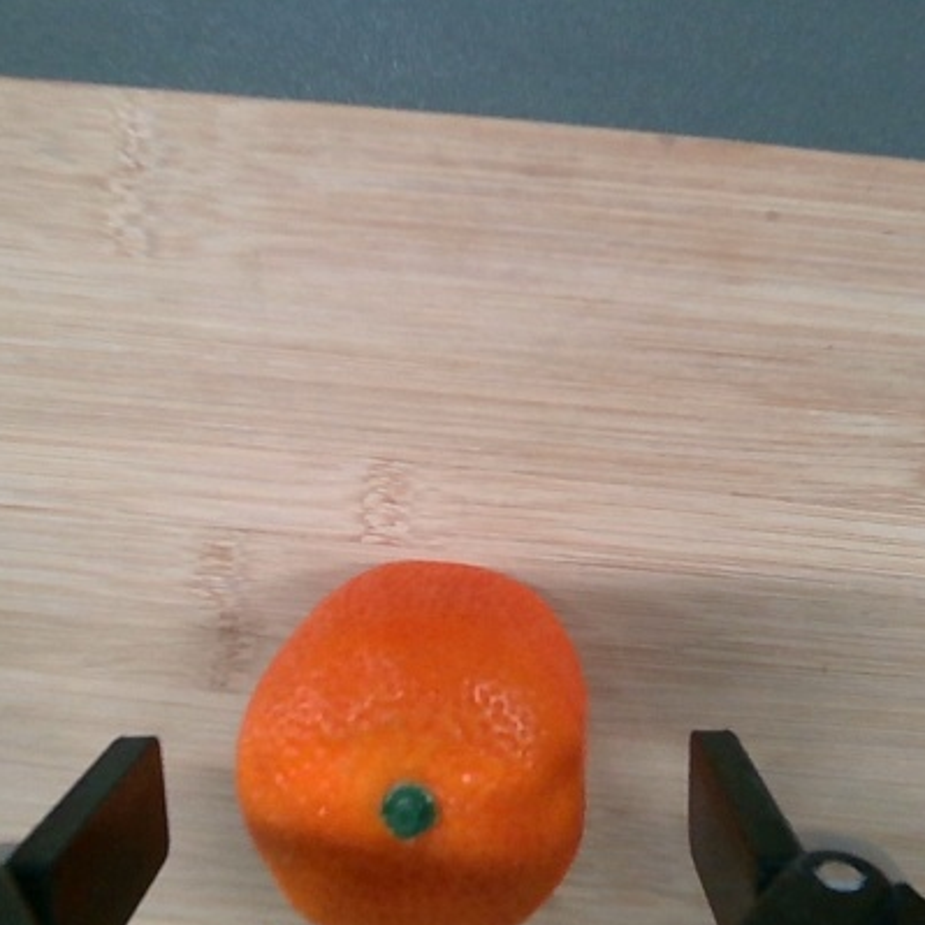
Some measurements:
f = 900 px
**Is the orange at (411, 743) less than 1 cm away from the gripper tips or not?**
no

